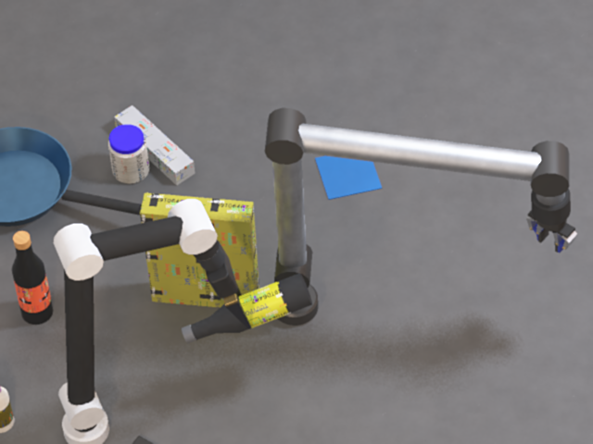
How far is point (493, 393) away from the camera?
388.3 centimetres

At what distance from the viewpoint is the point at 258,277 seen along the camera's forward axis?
3.995m

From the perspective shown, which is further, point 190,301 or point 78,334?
point 190,301

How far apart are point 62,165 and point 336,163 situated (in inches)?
21.28

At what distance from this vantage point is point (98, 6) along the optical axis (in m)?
4.505

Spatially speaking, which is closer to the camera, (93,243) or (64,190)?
(93,243)

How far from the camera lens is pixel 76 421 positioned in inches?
147.97

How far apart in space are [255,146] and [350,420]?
0.672 m

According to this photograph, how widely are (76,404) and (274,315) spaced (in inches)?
15.00

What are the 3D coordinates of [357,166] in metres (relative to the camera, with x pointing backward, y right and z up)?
(-4.216, 0.120, 0.111)

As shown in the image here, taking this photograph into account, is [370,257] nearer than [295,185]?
No

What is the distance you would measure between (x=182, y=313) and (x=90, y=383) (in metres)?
0.352

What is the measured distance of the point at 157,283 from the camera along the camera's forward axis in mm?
3981

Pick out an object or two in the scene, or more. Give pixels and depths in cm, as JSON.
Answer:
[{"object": "bottle", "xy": [31, 282], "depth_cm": 390.0}, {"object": "jar", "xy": [128, 154], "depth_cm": 413.3}]

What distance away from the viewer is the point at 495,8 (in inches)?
175.92

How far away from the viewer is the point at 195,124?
14.097 ft

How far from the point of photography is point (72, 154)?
13.965 feet

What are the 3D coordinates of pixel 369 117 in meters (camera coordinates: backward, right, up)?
(-4.294, 0.146, 0.209)
